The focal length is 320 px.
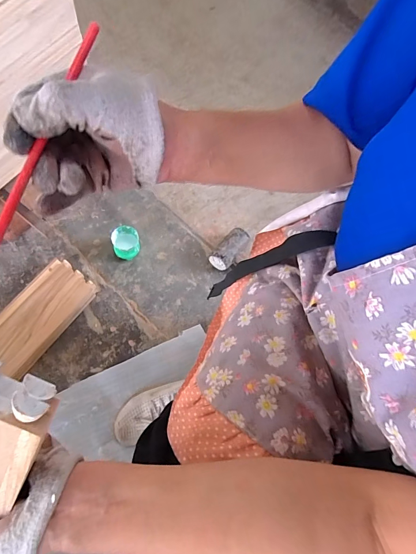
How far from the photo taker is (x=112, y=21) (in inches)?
42.64

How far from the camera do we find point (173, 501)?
21.8 cm

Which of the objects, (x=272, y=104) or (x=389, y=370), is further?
(x=272, y=104)

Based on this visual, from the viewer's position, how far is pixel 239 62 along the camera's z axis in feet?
3.518

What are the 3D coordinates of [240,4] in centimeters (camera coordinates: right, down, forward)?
(8.7, -89.7, 117.8)

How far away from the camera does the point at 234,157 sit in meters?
0.287

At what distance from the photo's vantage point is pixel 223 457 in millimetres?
273

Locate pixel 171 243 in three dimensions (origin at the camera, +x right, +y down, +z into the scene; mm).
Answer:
(-100, -79, 813)

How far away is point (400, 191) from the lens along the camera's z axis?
8.89 inches

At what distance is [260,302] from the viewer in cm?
39.3

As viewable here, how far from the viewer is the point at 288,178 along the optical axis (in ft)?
1.088

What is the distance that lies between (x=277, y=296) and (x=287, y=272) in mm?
31

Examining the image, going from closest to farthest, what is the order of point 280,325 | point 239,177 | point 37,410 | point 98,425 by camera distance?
point 37,410 → point 239,177 → point 280,325 → point 98,425

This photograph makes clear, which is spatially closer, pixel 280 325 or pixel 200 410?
pixel 200 410

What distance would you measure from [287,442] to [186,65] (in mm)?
1101

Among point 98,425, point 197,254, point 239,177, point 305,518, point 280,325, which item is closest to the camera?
point 305,518

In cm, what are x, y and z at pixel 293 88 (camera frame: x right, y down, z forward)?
(23.6, -54.9, 105.8)

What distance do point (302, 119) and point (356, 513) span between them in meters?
0.311

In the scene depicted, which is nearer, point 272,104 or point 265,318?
point 265,318

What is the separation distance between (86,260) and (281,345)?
56.5 cm

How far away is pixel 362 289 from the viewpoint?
0.240m

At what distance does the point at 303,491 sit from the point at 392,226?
0.187 m

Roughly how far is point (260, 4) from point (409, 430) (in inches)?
54.79
